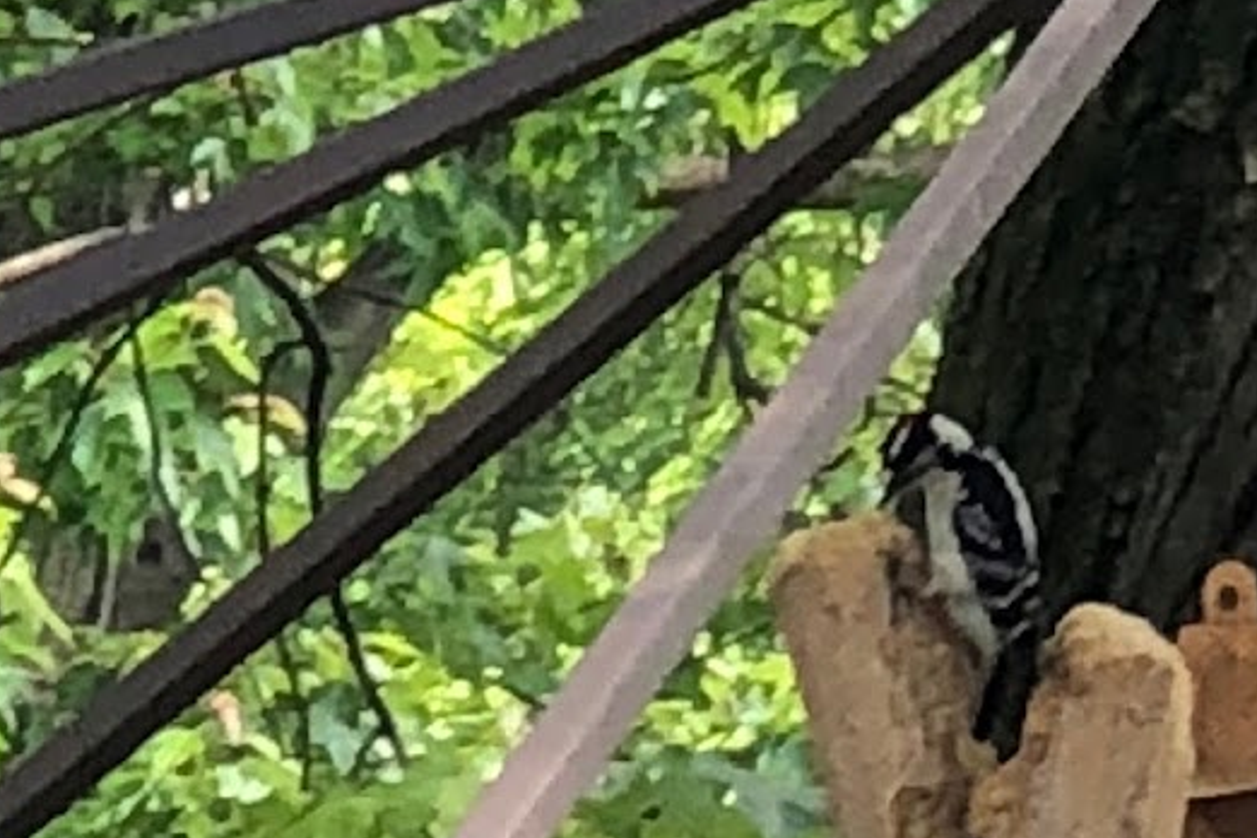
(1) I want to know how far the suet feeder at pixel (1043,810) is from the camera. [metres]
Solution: ~2.485 metres.
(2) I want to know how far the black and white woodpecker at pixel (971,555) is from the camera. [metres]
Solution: ~2.589 metres.
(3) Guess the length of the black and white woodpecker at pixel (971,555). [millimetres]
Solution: ~144 millimetres.
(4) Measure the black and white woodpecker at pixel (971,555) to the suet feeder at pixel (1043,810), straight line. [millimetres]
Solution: ~154 millimetres.
